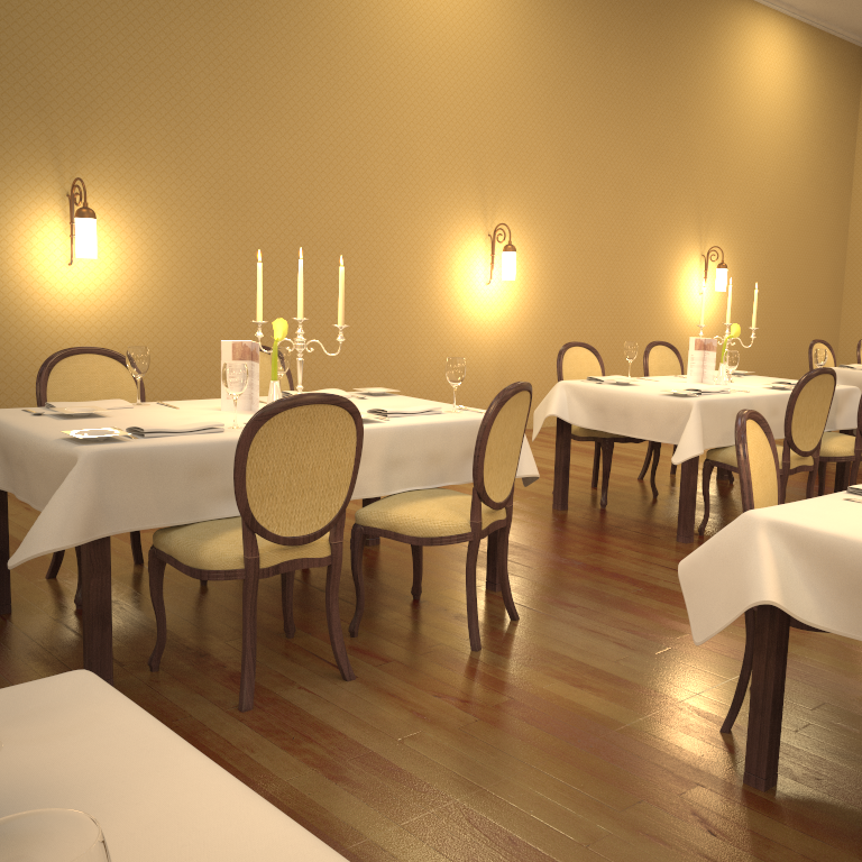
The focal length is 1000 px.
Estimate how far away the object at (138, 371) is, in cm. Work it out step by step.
Edge pixels: (137, 346), (137, 403)
Actual span: about 22.6 cm
Apparent span = 403 - 346 = 57 px
Distance from the camera = focal length * actual span / apparent span = 1000 * 22.6 / 57 = 396.5 cm
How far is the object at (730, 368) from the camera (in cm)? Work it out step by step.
Edge pixels: (734, 348), (725, 383)
Actual span: about 20.4 cm
Apparent span = sqrt((734 - 725)^2 + (383 - 348)^2) = 36 px
Distance from the camera = focal length * actual span / apparent span = 1000 * 20.4 / 36 = 566.7 cm
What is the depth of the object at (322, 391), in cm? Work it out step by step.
Edge pixels: (282, 391), (351, 393)
Actual span: about 31.0 cm
Apparent span = sqrt((351 - 282)^2 + (393 - 391)^2) = 69 px
Distance from the camera = focal length * actual span / apparent span = 1000 * 31.0 / 69 = 449.3 cm
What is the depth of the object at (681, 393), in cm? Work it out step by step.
Edge pixels: (666, 394), (700, 393)
Actual span: about 18.4 cm
Apparent span = sqrt((700 - 666)^2 + (394 - 393)^2) = 34 px
Distance from the camera = focal length * actual span / apparent span = 1000 * 18.4 / 34 = 541.2 cm
